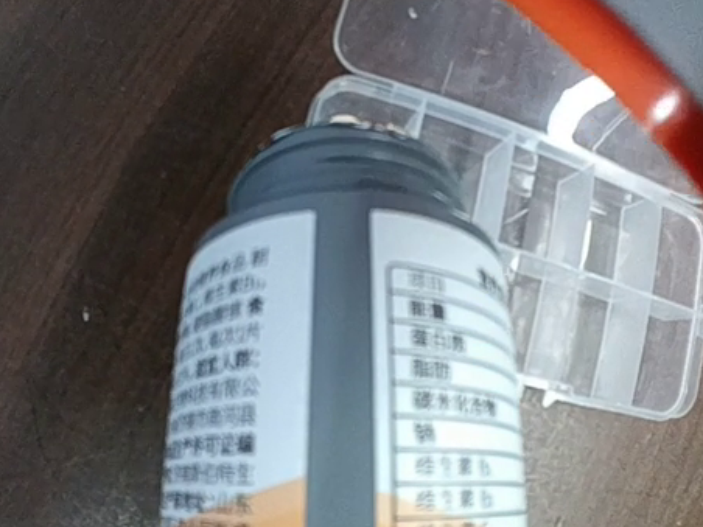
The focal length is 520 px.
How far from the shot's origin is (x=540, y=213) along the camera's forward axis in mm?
148

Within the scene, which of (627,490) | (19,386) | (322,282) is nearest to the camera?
(322,282)

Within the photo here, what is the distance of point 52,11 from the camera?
135 mm

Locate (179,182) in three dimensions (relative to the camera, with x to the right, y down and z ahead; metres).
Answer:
(-0.046, -0.022, 0.134)

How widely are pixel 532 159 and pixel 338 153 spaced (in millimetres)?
92

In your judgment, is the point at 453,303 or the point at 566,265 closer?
the point at 453,303

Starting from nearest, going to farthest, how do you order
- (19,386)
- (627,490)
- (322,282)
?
(322,282) < (19,386) < (627,490)

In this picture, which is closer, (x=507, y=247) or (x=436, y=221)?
(x=436, y=221)

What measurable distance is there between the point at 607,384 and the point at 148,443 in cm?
13.3

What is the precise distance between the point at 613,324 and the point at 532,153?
0.058 meters

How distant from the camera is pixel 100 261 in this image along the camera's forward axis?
12.8 cm

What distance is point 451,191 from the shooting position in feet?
0.287

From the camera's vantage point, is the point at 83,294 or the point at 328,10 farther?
the point at 328,10

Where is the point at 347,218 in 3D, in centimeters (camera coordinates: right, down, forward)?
(0.0, -0.6, 6.5)

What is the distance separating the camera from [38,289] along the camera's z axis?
0.409ft

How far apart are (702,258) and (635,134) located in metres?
0.050

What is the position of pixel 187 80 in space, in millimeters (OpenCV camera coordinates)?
(-46, -53, 138)

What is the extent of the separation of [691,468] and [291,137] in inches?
6.68

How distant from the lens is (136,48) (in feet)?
0.450

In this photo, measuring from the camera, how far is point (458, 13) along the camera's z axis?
6.06 inches

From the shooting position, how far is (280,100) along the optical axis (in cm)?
14.1

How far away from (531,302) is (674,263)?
60mm

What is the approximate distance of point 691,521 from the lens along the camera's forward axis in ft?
0.474
